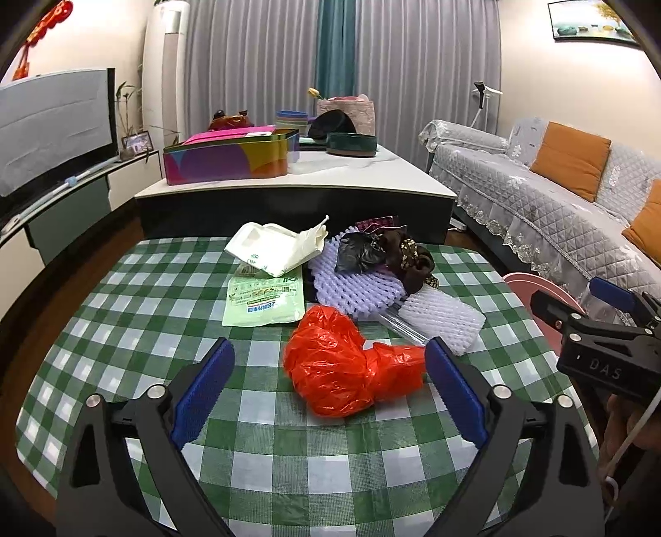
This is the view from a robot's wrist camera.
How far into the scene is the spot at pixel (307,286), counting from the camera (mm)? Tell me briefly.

Estimated at 321 millimetres.

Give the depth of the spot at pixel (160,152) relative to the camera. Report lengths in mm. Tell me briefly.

Estimated at 1431 millimetres.

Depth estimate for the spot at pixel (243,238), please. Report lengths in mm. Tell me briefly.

Somewhere near 331 millimetres.

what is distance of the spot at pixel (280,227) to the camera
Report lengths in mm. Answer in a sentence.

The spot at pixel (280,227) sits about 381 millimetres away.

